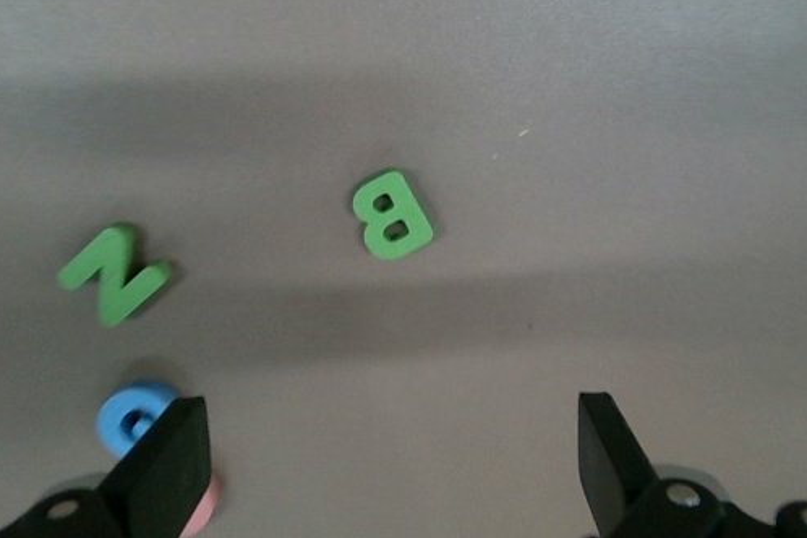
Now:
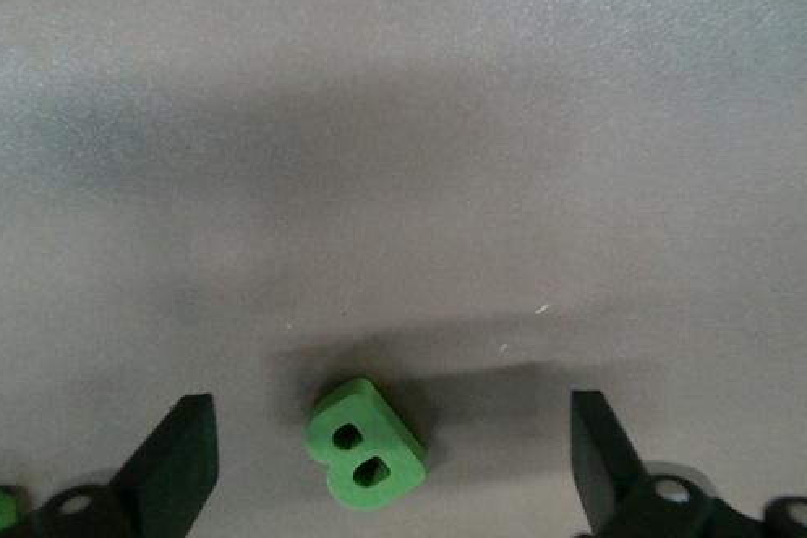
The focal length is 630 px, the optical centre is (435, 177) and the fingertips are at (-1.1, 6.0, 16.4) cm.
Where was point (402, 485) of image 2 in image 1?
[417, 242]
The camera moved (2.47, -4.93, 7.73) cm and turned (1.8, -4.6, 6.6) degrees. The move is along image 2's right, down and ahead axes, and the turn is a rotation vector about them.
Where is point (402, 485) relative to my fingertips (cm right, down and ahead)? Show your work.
In image 1: (417, 242)
Lens distortion: small
Corrected for the turn = (417, 242) rotated by (-1.8, 4.6, -6.6) degrees = (476, 261)
Disparity in y = 261 − 485 = -224 px
Pixels from centre = 261 − 177 = 84 px
Depth = (focal length × move down − pixels from centre × move ahead) / disparity = (630 × (-4.93) − 84 × 7.73) / (-224) = (-3105.9 − 649.32) / (-224) = -3755.22 / (-224) = 16.8 cm
Right of the camera = (x − centre x) × depth / focal length = (402 − 435) × 16.8 / 630 = -0.9 cm
Down from the camera = (y − centre y) × depth / focal length = (485 − 177) × 16.8 / 630 = 8.2 cm
Offset = (right, down, depth) − fingertips = (-0.9, 8.2, 16.8) − (-1.1, 6.0, 16.4) = (0.2, 2.2, 0.4) cm
Between the fingers? no
